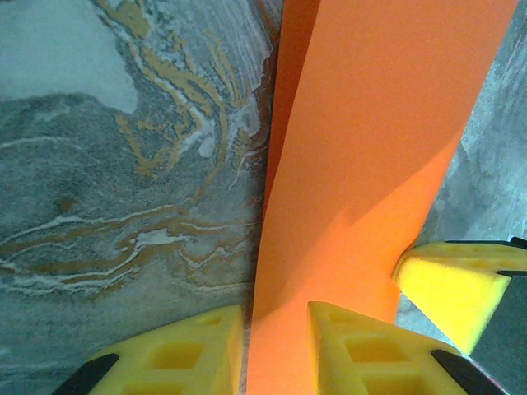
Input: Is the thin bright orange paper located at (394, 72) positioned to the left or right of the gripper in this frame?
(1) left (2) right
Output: 2
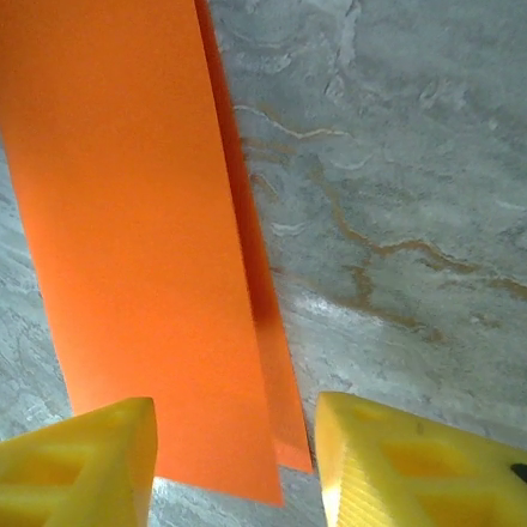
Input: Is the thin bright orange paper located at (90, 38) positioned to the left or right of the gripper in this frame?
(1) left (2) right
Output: 1
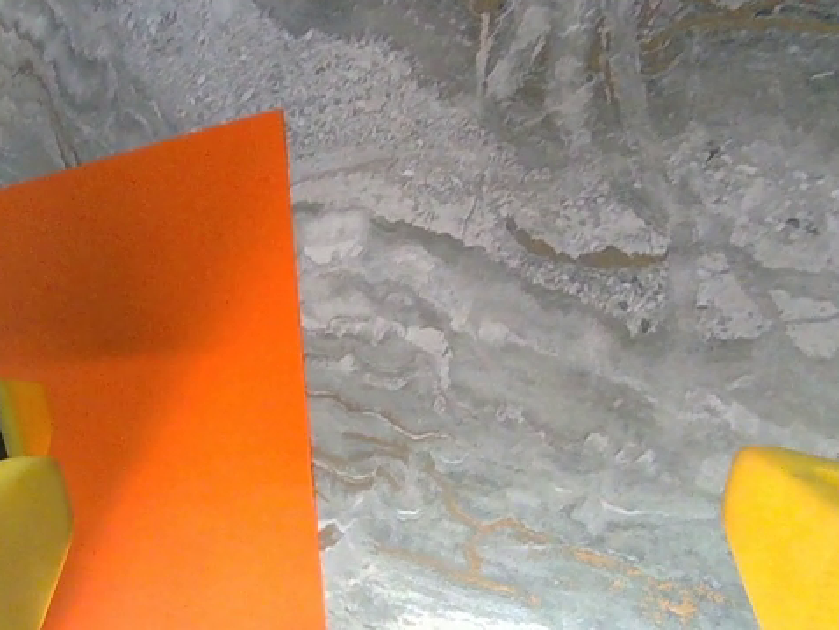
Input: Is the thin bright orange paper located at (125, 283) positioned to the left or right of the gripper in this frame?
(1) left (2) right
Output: 1
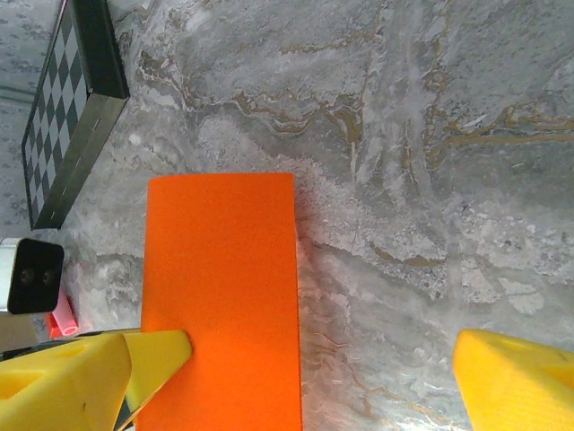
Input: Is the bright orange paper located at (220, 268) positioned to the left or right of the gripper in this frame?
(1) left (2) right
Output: 1
